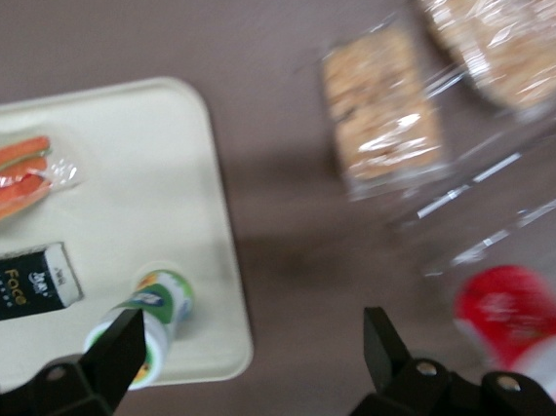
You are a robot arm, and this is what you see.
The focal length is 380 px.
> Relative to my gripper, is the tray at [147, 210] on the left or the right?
left
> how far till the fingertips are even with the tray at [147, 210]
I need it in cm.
17 cm
